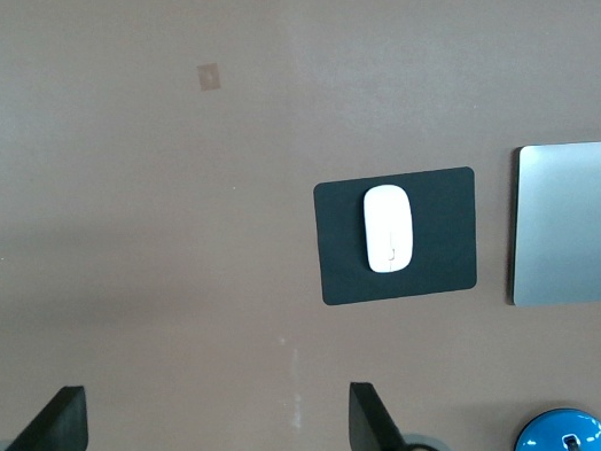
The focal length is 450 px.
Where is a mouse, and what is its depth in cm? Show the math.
Location: (388, 216)
Edge pixels: (385, 184), (392, 273)
Apparent size = sqrt((392 - 385)^2 + (273 - 184)^2) = 89 px
Physical size ≈ 11.3 cm
Distance from the camera = focal length * physical size / apparent size = 450 * 11.3 / 89 = 57.1 cm
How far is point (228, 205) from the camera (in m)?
0.562
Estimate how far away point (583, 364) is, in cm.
61.3
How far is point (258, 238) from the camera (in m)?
0.570
